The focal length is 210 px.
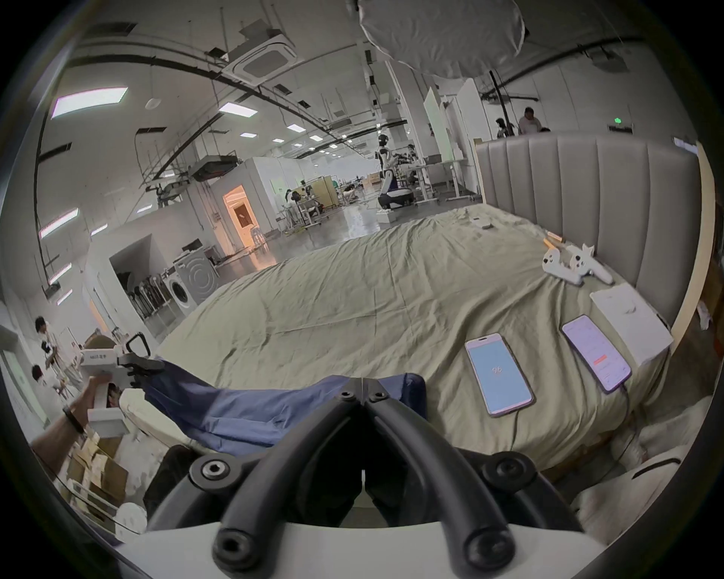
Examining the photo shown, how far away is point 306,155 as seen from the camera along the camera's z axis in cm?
653.8

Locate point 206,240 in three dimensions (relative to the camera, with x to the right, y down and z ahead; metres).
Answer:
(-5.783, -1.833, 6.464)

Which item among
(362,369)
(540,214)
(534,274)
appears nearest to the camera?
(362,369)

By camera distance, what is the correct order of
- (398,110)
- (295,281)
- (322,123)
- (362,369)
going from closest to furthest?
(362,369), (295,281), (398,110), (322,123)

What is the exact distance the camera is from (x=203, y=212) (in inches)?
236.69

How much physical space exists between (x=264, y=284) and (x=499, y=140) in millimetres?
1324

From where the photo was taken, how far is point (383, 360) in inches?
15.41

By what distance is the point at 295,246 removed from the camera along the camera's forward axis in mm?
4317

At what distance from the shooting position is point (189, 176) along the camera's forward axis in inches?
197.68

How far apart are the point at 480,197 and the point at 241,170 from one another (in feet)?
24.072

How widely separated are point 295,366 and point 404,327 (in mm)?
259

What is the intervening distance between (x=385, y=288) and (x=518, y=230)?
552mm

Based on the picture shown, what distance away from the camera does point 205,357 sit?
1.946ft

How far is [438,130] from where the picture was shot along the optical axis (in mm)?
3205

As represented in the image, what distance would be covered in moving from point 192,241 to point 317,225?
4909 mm

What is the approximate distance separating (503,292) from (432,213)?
2.985 meters

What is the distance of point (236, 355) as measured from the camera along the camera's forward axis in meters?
0.549

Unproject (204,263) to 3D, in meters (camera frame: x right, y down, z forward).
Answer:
(-2.240, -0.367, 2.483)

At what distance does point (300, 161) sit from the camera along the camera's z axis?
21.987 feet

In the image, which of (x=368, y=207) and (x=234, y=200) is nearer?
(x=368, y=207)

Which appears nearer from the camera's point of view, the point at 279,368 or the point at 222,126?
the point at 279,368

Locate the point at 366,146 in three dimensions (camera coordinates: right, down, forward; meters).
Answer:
(0.140, -4.905, 6.278)

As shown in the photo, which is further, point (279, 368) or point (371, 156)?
point (371, 156)
